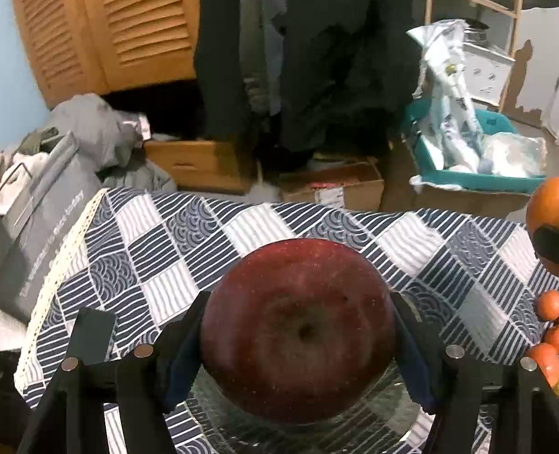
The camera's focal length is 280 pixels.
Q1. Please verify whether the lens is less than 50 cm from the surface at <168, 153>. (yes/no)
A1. no

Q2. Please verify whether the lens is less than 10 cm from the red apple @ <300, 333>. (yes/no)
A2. yes

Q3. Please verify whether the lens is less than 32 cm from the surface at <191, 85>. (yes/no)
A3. no

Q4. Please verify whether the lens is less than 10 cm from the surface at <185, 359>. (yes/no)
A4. yes

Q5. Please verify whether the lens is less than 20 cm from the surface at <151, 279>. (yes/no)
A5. no

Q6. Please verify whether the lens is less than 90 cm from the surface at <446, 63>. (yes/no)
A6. yes

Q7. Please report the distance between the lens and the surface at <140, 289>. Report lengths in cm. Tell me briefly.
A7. The surface at <140, 289> appears at a camera distance of 34.8 cm.

